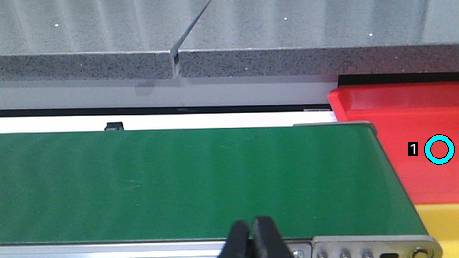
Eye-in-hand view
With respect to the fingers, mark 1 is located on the right.
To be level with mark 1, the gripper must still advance 13.0 in.
